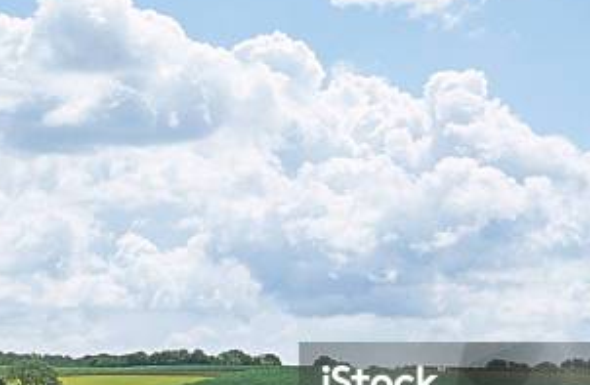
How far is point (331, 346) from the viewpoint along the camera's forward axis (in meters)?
60.8

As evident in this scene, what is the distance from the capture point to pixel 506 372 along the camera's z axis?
65.0m

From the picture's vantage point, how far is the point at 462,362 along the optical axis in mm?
63309

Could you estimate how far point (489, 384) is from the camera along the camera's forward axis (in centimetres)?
6633
